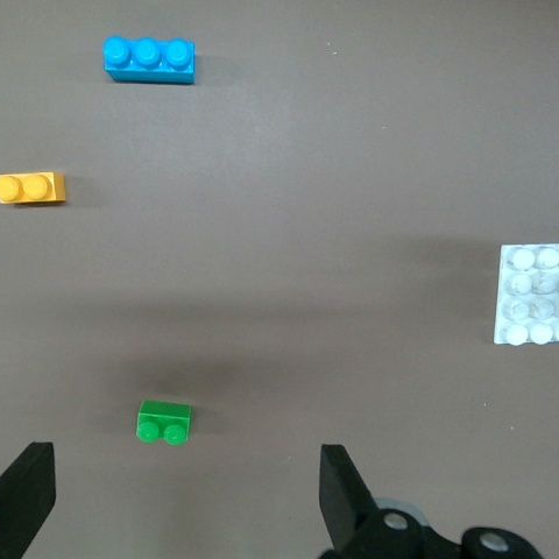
To line the green brick located at (165, 419) up vertically with the yellow block located at (26, 186) in the picture, must the green brick located at (165, 419) slide to the right? no
If a hand at the photo's centre retreats from the green brick located at (165, 419), does it go left or right? right
